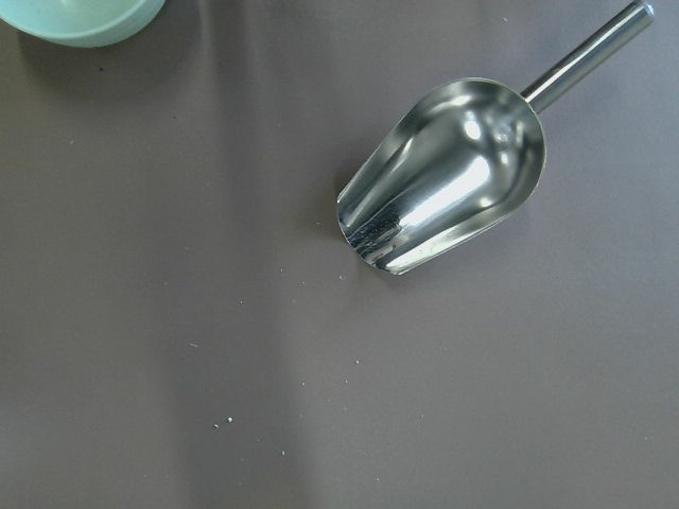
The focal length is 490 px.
distance camera to the scoop at 446,175 - 33.3 cm
distance camera to the spot at 295,226 - 35.9 cm
distance camera to the spot at 435,86 - 35.8 cm
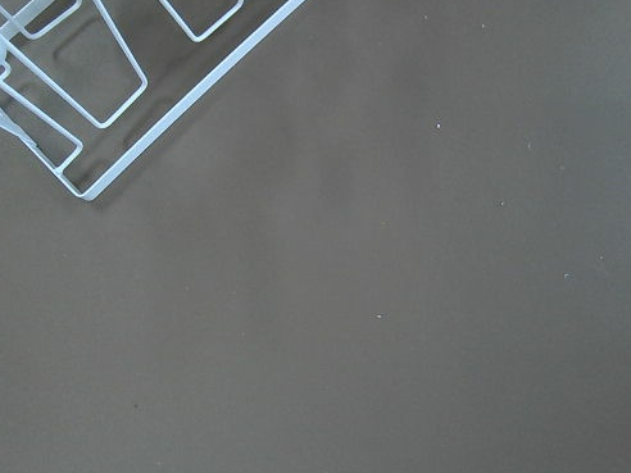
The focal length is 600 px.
distance camera to the spot at 275,273 - 38.8 cm
distance camera to the spot at 143,244 - 39.5 cm
distance camera to the spot at 209,454 - 37.6 cm
